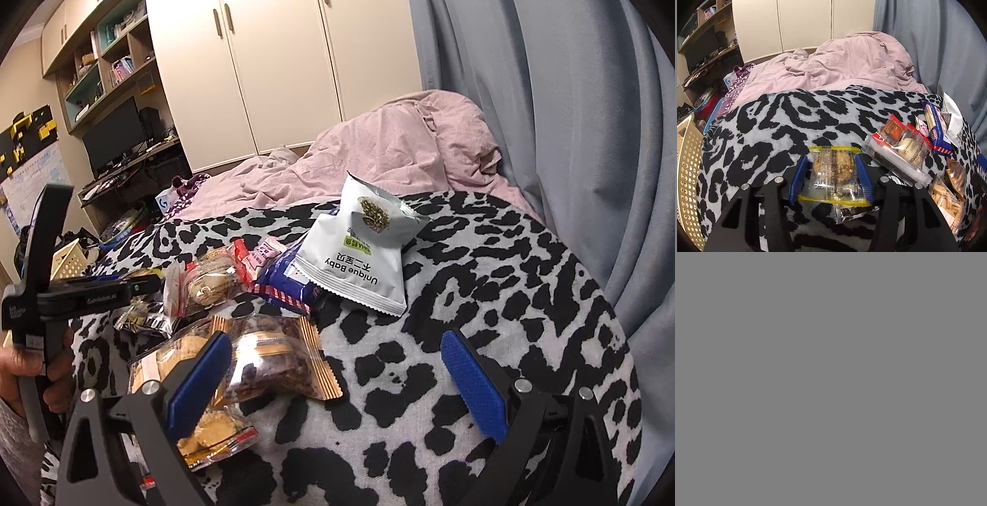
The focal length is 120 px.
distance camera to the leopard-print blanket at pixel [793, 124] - 6.4 in
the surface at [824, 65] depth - 22.9 in
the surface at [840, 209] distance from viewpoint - 3.7 in
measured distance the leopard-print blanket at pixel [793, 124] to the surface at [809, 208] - 4.4 in
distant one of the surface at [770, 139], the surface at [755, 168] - the surface at [770, 139]
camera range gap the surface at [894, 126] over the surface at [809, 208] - 2.2 in
